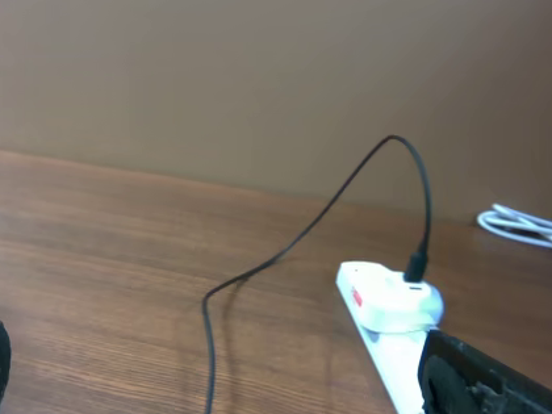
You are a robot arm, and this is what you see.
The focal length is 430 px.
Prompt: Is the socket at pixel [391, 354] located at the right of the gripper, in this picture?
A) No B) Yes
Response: B)

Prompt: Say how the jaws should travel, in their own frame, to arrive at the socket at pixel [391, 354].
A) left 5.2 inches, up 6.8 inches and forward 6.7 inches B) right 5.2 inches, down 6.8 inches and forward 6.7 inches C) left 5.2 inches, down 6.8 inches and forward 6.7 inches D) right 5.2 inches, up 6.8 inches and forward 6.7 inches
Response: B)

